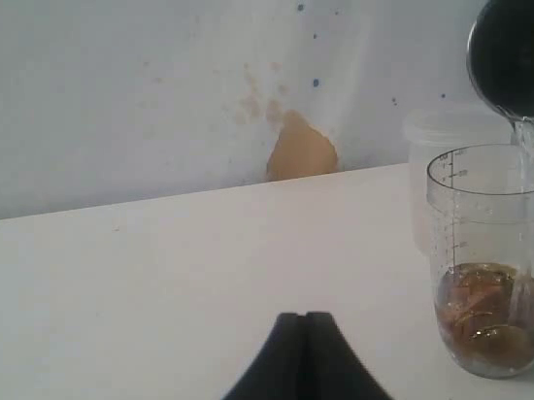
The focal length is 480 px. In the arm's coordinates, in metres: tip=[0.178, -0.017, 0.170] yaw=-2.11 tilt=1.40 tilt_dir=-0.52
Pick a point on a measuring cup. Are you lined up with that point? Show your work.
Measuring cup: at (497, 263)
Spot straight below the gripper: below the picture
Error right in the picture ≈ 0.110 m
Error up in the picture ≈ 0.150 m
Picture right, in the arm's axes = (cos(yaw), sin(yaw)) = (cos(-2.11), sin(-2.11)) = (-0.513, -0.858)
Picture up, in the arm's axes = (-sin(yaw), cos(yaw)) = (0.858, -0.513)
Move = error right × picture right + error up × picture up = 0.110 × (-0.513, -0.858) + 0.150 × (0.858, -0.513) = (0.072, -0.171) m
Target = tip + move = (0.178, -0.017) + (0.072, -0.171) = (0.250, -0.188) m
Distance to move = √(0.072² + (-0.171)²) = 0.186 m
Lined up (within 0.02 m)? 0.186 ≥ 0.02, so no
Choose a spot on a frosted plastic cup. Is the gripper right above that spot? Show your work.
Frosted plastic cup: at (437, 136)
Spot straight below the gripper: below the picture
Error right in the picture ≈ 0.113 m
Error up in the picture ≈ 0.305 m
Picture right, in the arm's axes = (cos(yaw), sin(yaw)) = (cos(-2.11), sin(-2.11)) = (-0.513, -0.858)
Picture up, in the arm's axes = (-sin(yaw), cos(yaw)) = (0.858, -0.513)
Move = error right × picture right + error up × picture up = 0.113 × (-0.513, -0.858) + 0.305 × (0.858, -0.513) = (0.204, -0.253) m
Target = tip + move = (0.178, -0.017) + (0.204, -0.253) = (0.382, -0.270) m
Distance to move = √(0.204² + (-0.253)²) = 0.325 m
Lined up (within 0.02 m)? 0.325 ≥ 0.02, so no
